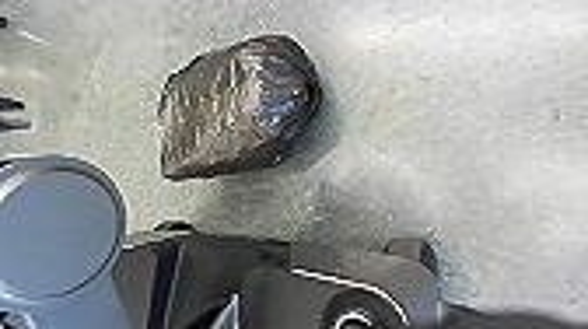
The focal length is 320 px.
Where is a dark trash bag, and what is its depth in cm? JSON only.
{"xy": [243, 99], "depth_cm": 56.1}
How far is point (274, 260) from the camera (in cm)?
45.3
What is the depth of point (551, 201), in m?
0.493
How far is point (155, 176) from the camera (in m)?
0.962
